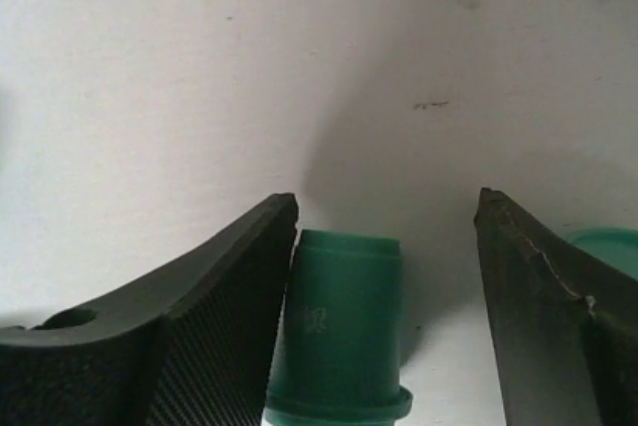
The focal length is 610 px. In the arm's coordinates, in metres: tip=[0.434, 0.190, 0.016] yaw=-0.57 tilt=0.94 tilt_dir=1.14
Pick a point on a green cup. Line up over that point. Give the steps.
Green cup: pixel (336, 389)
Where the gripper would land: (370, 209)
Gap right in the image: about -0.001 m
Gap up in the image: about -0.035 m
Image right, in the arm's axes = (cos(yaw), sin(yaw)) = (cos(-0.57), sin(-0.57)) = (0.842, -0.540)
Image up, in the arm's axes = (-sin(yaw), cos(yaw)) = (0.540, 0.842)
Move = gap right * image right + gap up * image up = -0.001 * (0.842, -0.540) + (-0.035) * (0.540, 0.842) = (-0.020, -0.029) m
New position = tip + move = (0.434, 0.190) + (-0.020, -0.029) = (0.414, 0.161) m
Length of the move = sqrt((-0.020)^2 + (-0.029)^2) = 0.035 m
Lined up to begin with (within 0.02 m)? 0.035 >= 0.02, so no
